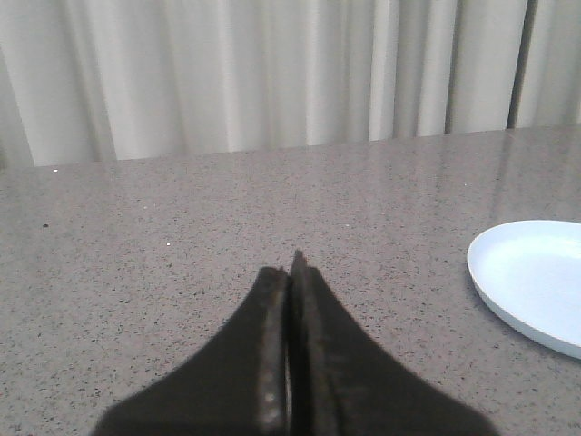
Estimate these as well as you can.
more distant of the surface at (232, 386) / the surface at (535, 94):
surface at (535, 94)
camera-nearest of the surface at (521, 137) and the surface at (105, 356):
surface at (105, 356)
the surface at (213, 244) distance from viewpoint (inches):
18.8
